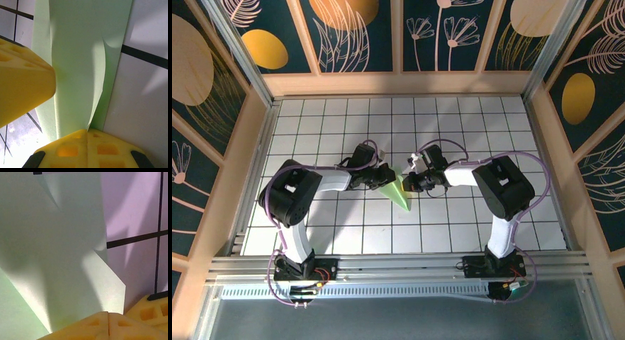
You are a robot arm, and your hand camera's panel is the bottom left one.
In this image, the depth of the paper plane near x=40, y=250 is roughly 8.4 cm.
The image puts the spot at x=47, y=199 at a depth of 8.2 cm.
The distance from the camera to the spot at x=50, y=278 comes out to 9.1 cm.
